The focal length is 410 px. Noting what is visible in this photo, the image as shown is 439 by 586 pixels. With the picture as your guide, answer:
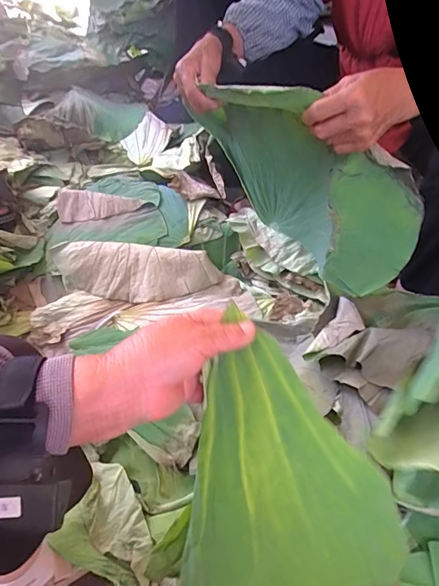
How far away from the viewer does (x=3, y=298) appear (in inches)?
34.16

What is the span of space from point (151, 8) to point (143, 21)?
0.045 metres

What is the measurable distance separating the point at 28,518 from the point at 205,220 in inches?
28.97

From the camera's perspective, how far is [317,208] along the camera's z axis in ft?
2.045

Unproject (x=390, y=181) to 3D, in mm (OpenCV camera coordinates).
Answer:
(216, -140, 512)

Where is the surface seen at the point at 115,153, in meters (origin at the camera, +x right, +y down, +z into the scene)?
(-0.311, -0.415, 1.210)

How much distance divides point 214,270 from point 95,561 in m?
0.531

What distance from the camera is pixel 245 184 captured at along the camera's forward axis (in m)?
0.751

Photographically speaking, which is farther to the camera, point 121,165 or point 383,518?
point 121,165

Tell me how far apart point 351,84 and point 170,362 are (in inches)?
15.36

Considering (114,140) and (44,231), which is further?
(114,140)

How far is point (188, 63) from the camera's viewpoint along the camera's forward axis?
59.6 cm

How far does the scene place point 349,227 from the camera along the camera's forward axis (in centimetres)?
55.0

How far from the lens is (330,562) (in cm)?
33.4

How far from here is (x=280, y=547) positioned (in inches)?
12.77

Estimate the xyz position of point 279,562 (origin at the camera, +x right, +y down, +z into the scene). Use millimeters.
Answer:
(48, 216, 325)

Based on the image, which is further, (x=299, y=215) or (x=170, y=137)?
(x=170, y=137)

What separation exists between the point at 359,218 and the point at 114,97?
111.7cm

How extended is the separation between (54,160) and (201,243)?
58.0 centimetres

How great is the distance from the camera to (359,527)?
33.3 cm

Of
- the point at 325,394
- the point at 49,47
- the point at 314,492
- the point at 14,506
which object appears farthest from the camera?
the point at 49,47

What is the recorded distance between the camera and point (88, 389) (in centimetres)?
25.6

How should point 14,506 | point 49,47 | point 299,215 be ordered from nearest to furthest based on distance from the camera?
point 14,506
point 299,215
point 49,47
